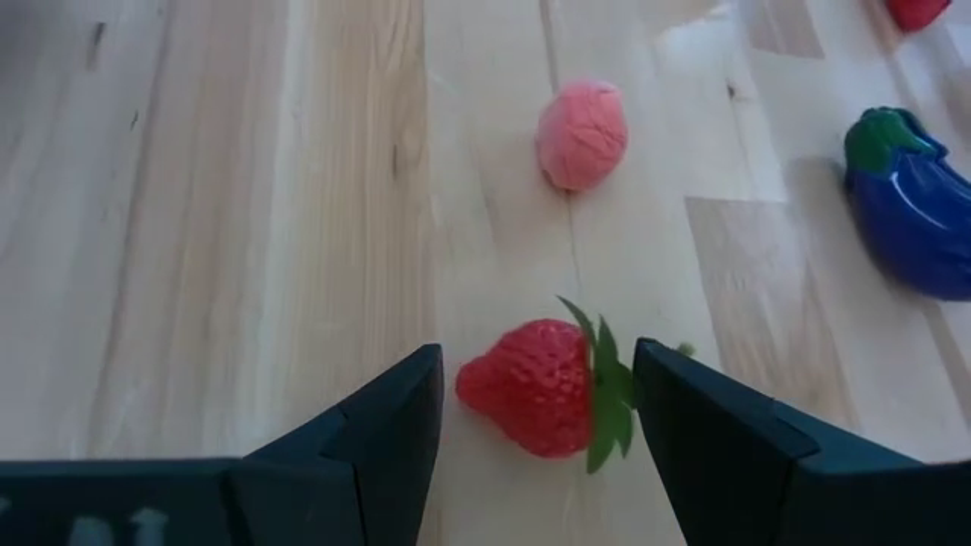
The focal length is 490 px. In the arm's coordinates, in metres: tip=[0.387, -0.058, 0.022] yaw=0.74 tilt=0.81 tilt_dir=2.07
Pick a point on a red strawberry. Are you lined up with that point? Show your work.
Red strawberry: at (534, 399)
Going straight down, the gripper lands at: (535, 363)
Offset right in the picture ≈ -0.001 m
Offset up in the picture ≈ -0.009 m
Picture right, in the arm's axes = (cos(yaw), sin(yaw)) = (cos(0.74), sin(0.74)) = (0.738, 0.674)
Picture up, in the arm's axes = (-sin(yaw), cos(yaw)) = (-0.674, 0.738)
Move = offset right × picture right + offset up × picture up = -0.001 × (0.738, 0.674) + (-0.009) × (-0.674, 0.738) = (0.005, -0.007) m
New position = tip + move = (0.387, -0.058) + (0.005, -0.007) = (0.392, -0.065) m
Length of the move = √(0.005² + (-0.007)²) = 0.009 m
Lined up (within 0.02 m)? 0.009 < 0.02, so yes
